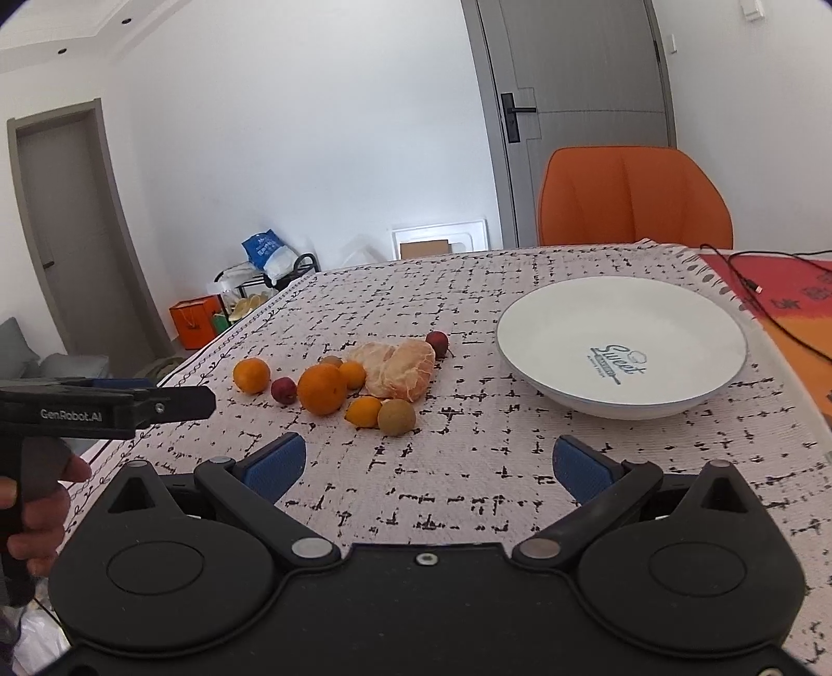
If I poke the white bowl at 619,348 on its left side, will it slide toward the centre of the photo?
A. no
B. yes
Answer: A
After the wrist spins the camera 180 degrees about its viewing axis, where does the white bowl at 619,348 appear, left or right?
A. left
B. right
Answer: A
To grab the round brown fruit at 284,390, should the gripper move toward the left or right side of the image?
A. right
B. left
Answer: B
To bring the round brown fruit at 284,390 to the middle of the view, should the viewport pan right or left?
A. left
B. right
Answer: A
